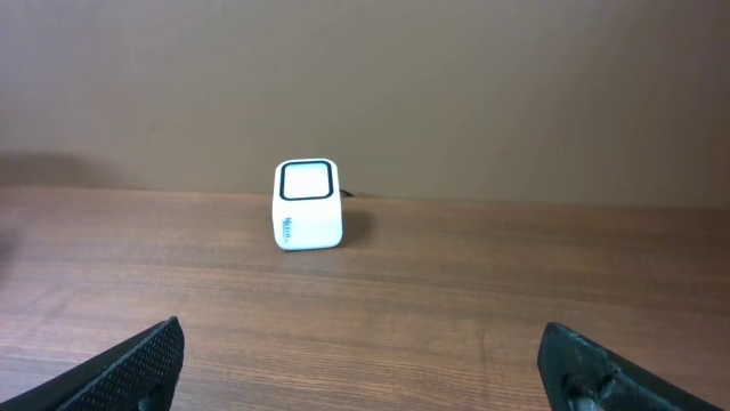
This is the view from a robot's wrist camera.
Depth of the spot at (691,95) from the viewer? Tell me briefly.
It's 20.1 inches away.
Can you tell how far the spot at (232,71) is from the camera? Tell me briefly.
Around 23.0 inches.
The spot at (658,308) is how far from the camera? Tell me briefly.
The camera is 14.7 inches from the spot at (658,308).
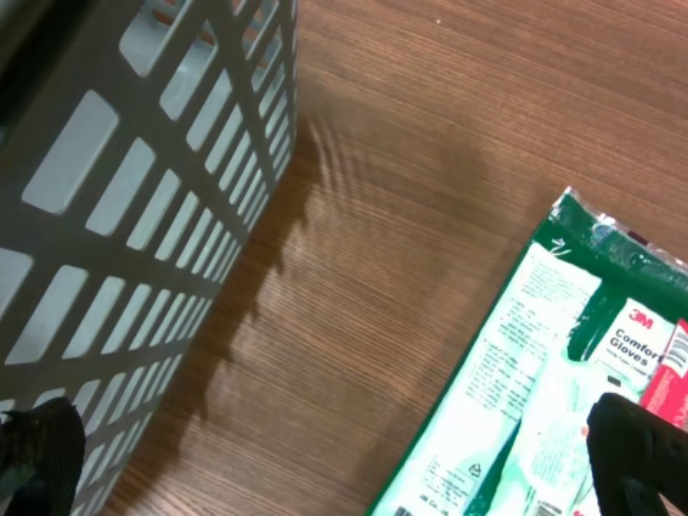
Depth of the spot at (197,470) from the viewer? Tell me briefly.
It's 12.2 inches away.
Can you tell how far the spot at (576,308) is from the camera? Tell me briefly.
Around 12.4 inches.
The spot at (194,493) is how far from the camera? Tell me briefly.
The camera is 12.1 inches from the spot at (194,493).
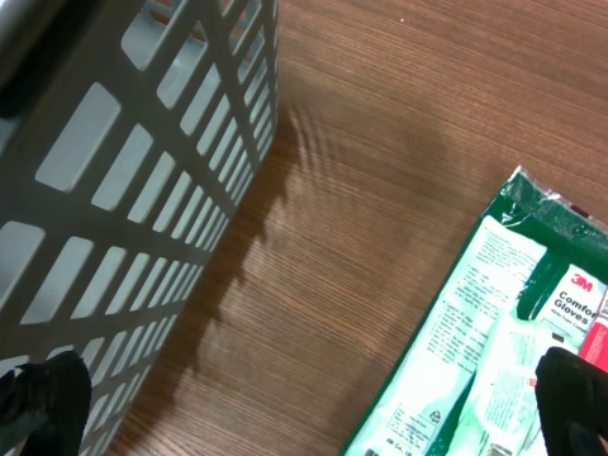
Depth of the spot at (283,51) from the viewer? Tell me briefly.
It's 14.5 inches away.
Can you tell how far the spot at (559,340) is from the camera? Tell me briefly.
Around 11.5 inches.
The spot at (177,302) is how far from the camera? Tell me briefly.
The camera is 11.7 inches from the spot at (177,302).
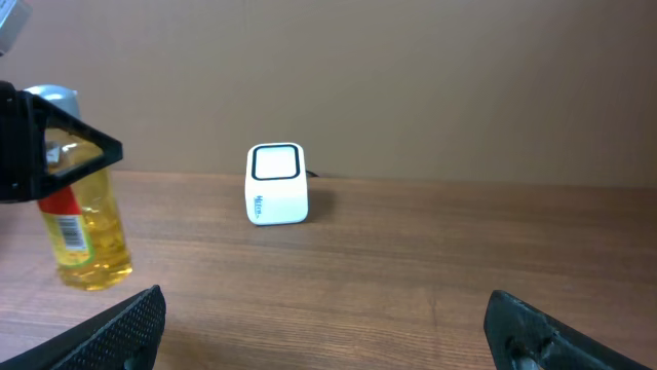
Depth of the spot at (316,73) from the viewer? Tell me briefly.
It's 22.3 inches away.
Can you tell how far the spot at (313,153) is from the camera? Tell me briefly.
Around 25.0 inches.
The spot at (240,303) is how far from the camera? Tell me briefly.
The camera is 13.9 inches from the spot at (240,303).
